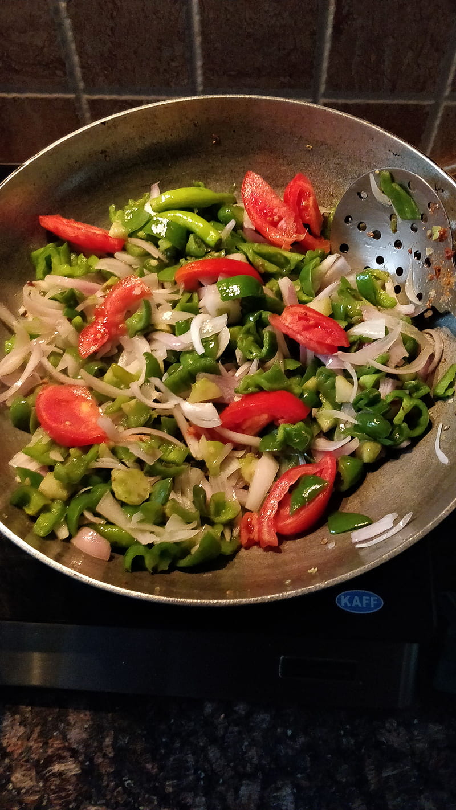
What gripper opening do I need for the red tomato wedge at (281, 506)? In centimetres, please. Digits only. 3
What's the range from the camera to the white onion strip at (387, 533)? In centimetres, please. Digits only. 34
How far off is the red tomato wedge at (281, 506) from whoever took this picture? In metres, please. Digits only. 0.36
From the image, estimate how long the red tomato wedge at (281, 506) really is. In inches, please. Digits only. 3
